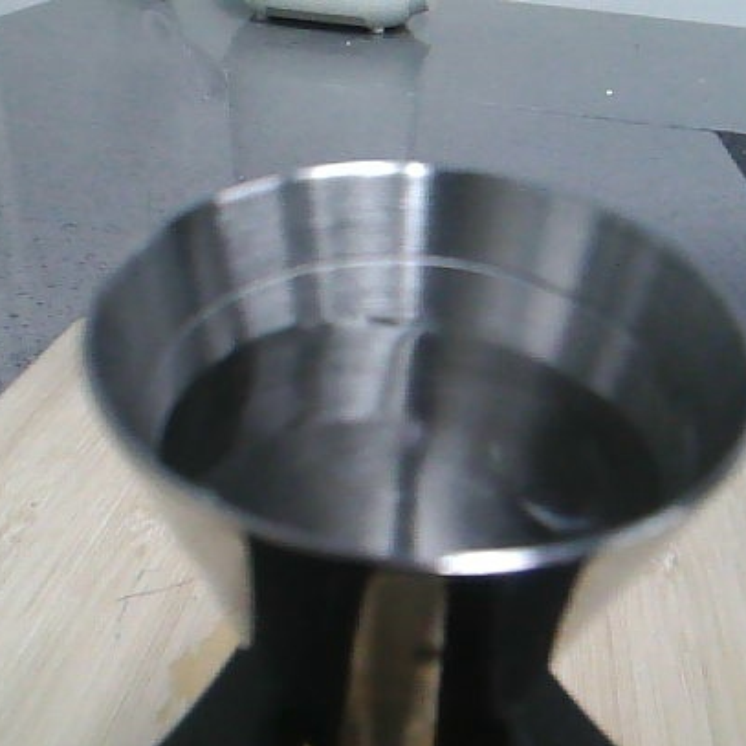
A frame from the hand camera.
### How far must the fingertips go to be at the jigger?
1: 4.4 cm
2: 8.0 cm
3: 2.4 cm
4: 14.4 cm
1

